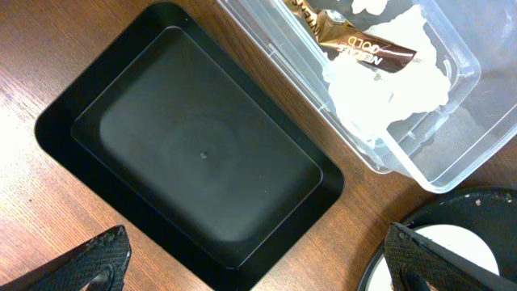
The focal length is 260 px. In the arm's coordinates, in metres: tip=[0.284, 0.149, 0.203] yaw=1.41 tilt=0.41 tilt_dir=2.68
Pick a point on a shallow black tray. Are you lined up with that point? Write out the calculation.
Shallow black tray: pixel (164, 128)
Going straight down, the gripper lands at: (235, 163)
Offset right in the image ≈ -0.078 m
Offset up in the image ≈ 0.039 m
Image right, in the arm's axes = (cos(yaw), sin(yaw)) = (cos(1.41), sin(1.41)) = (0.160, 0.987)
Image up, in the arm's axes = (-sin(yaw), cos(yaw)) = (-0.987, 0.160)
Move = offset right * image right + offset up * image up = -0.078 * (0.160, 0.987) + 0.039 * (-0.987, 0.160) = (-0.051, -0.071) m
Goal = tip + move = (0.284, 0.149) + (-0.051, -0.071) = (0.233, 0.078) m
Distance to move = sqrt((-0.051)^2 + (-0.071)^2) = 0.087 m
Lined up (within 0.02 m)? 0.087 >= 0.02, so no
